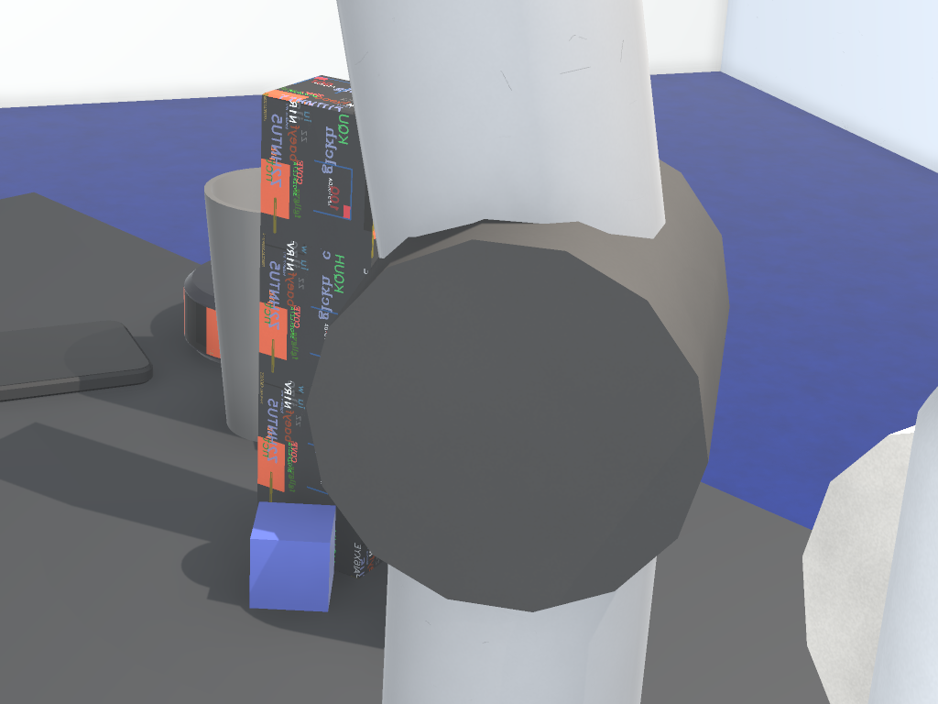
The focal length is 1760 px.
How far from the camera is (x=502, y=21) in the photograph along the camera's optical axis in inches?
14.80

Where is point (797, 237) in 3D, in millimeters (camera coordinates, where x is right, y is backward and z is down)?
(628, -3361, -218)

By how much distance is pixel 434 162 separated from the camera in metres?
0.391

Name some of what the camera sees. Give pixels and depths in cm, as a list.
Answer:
- cube [292, 556]: 66.0 cm

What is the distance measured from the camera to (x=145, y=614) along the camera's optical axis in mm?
661

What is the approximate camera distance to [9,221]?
1.062 m

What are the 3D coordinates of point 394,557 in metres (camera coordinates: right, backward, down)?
(-0.017, -0.412, 0.048)

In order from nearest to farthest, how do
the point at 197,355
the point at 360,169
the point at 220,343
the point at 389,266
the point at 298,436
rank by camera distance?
1. the point at 389,266
2. the point at 360,169
3. the point at 298,436
4. the point at 220,343
5. the point at 197,355

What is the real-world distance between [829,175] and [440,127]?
3.480 m

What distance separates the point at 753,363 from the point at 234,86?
1.764 m

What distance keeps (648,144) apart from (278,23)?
3.760 m

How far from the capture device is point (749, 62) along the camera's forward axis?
4.466 meters

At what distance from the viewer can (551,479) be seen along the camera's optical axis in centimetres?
39.6

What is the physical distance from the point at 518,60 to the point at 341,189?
0.266 meters

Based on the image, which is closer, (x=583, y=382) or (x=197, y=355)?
(x=583, y=382)

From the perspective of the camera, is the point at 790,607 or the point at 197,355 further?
the point at 197,355

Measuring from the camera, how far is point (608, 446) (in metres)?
0.391

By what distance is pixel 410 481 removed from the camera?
15.88 inches
